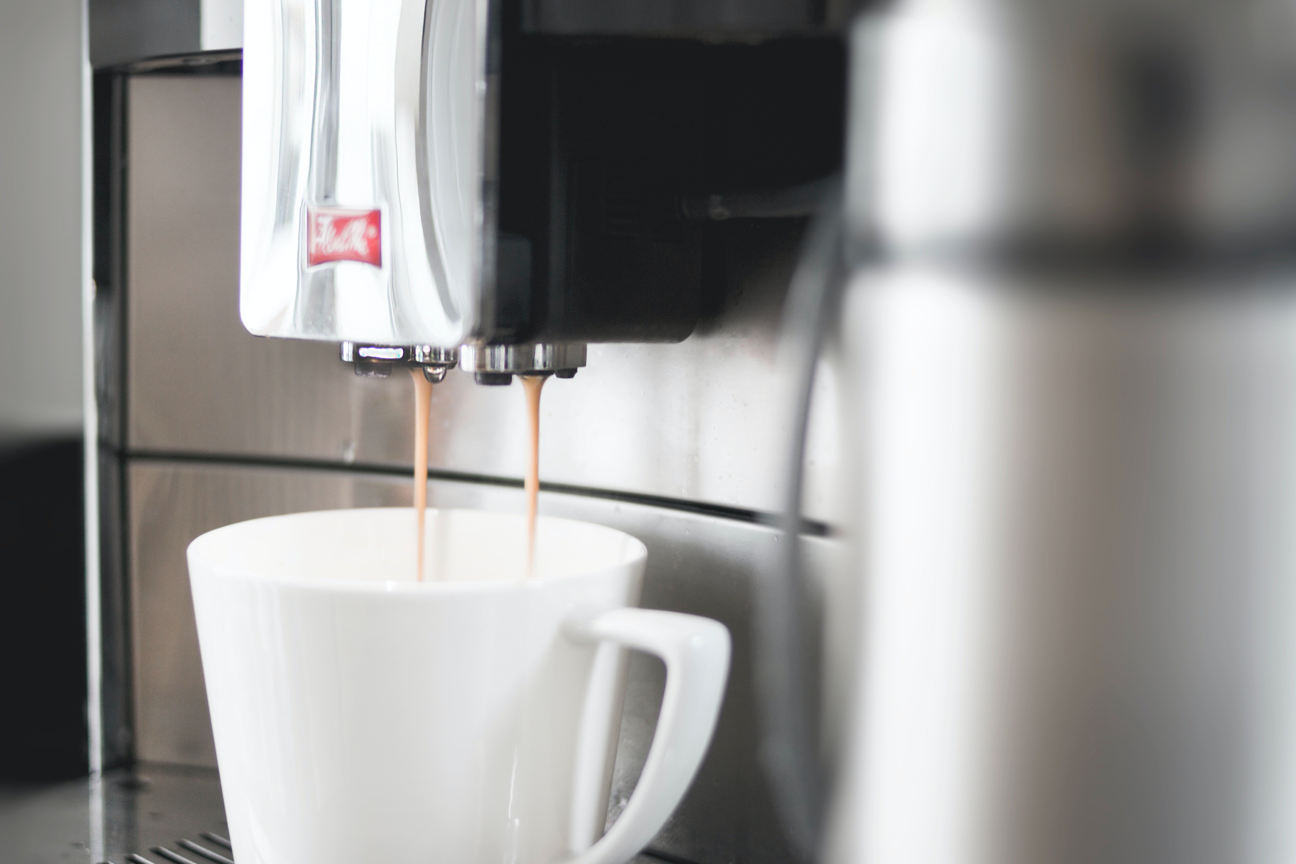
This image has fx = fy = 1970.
Estimate the actual length of the brewing unit nozzle at pixel (521, 360).
Answer:
Approx. 1.0 in
Report the longest visible dimension of the mug rim.
Answer:
Approx. 3.3 in
Of the coffee stream at pixel (420, 453) and the mug rim, which sits deeper in the scene?
Answer:
The coffee stream
Quick one: depth of the brewing unit nozzle at pixel (521, 360)?
Answer:
Approx. 15.5 in
Measure the straight-line distance from the mug rim at pixel (392, 584) to the brewing unit nozzle at pixel (521, 360).
Answer:
Approx. 2.3 in
